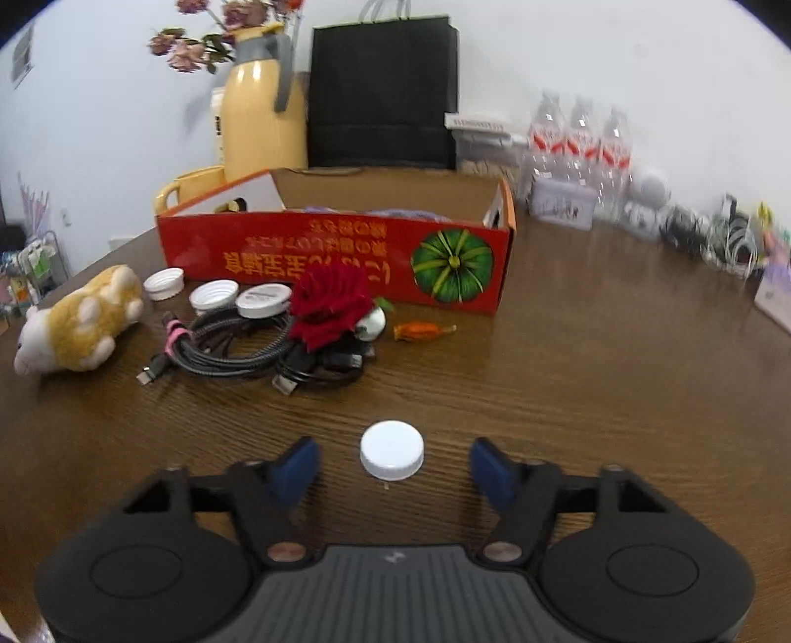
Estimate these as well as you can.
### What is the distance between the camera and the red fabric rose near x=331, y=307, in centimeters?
19.9 cm

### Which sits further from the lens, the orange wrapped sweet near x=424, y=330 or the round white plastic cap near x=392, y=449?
the orange wrapped sweet

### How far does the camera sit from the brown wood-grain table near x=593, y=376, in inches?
8.7 in

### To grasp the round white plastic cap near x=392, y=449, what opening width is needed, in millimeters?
30 mm

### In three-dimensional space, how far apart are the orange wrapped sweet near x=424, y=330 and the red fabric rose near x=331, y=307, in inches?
2.7 in

